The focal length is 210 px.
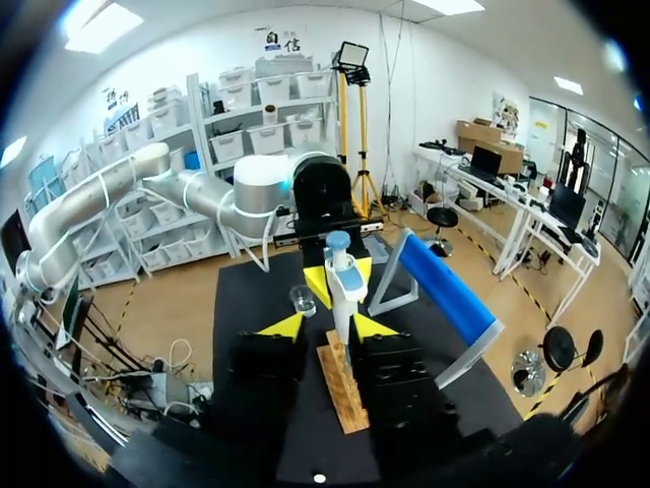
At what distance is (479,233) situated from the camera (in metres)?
2.098

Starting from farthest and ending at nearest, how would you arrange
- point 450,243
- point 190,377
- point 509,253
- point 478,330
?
1. point 450,243
2. point 509,253
3. point 190,377
4. point 478,330

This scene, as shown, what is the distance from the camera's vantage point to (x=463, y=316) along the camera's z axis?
0.291m

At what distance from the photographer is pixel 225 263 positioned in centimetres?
198.0

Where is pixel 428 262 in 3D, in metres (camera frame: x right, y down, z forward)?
(0.191, 0.047, 0.384)

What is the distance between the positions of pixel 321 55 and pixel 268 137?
1.225m

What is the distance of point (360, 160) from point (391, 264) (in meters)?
2.195

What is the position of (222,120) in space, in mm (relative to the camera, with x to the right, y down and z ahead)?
(-1039, -1149, 1677)

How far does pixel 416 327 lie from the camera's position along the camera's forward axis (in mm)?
527

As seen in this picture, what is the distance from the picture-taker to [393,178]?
2749 millimetres

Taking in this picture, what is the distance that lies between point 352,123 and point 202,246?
6.761ft

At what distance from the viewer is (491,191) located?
1.418m

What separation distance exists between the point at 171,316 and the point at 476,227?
342.3 centimetres

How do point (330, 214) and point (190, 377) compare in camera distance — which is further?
point (190, 377)

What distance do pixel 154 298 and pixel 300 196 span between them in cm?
231.5

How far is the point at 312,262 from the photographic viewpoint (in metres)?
0.212

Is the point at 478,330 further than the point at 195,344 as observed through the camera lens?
No

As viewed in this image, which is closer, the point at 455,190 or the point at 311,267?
the point at 311,267

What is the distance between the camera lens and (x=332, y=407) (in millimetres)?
375

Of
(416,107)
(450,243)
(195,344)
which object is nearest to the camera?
(195,344)

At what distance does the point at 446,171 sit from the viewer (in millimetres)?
2739

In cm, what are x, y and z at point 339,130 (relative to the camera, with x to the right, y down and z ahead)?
(8.8, -91.8, 166.8)

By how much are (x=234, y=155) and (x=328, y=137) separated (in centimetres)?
94.1
